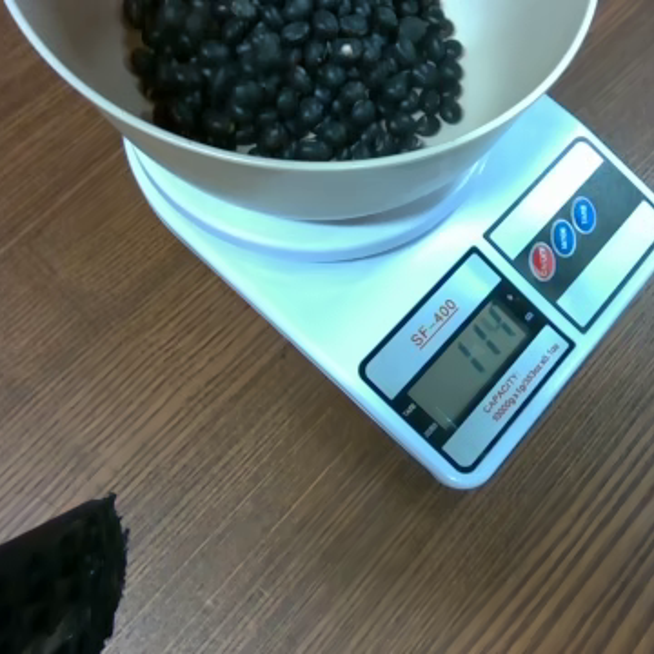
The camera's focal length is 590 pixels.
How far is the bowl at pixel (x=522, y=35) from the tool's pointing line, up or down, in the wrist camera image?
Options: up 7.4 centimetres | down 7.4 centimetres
up 7.4 centimetres
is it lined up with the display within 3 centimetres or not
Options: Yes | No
No
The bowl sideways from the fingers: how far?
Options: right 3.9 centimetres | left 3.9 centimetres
right 3.9 centimetres
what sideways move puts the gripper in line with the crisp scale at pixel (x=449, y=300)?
Right 1.4 centimetres.
